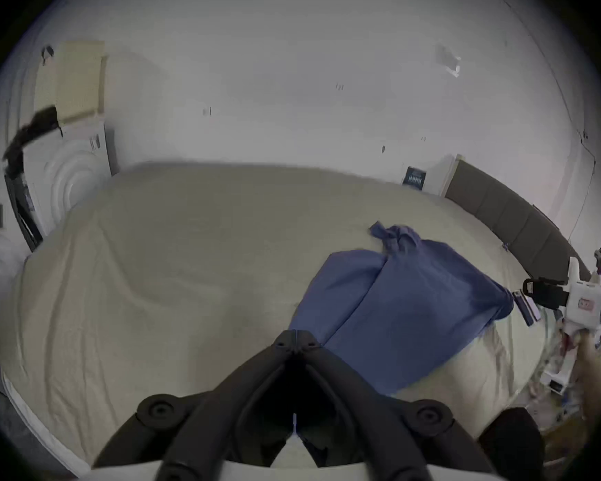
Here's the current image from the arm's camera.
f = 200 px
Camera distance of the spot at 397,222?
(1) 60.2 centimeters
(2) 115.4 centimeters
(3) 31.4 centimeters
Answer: 1
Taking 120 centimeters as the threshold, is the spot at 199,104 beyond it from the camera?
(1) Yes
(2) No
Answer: 2
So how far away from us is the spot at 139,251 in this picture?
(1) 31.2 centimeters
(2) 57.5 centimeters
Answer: 1
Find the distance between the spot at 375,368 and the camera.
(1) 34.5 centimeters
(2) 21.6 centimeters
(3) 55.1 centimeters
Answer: 2
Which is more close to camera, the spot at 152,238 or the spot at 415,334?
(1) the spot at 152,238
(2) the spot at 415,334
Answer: 2
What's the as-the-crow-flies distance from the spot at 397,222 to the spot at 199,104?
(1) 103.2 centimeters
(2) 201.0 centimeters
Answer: 1
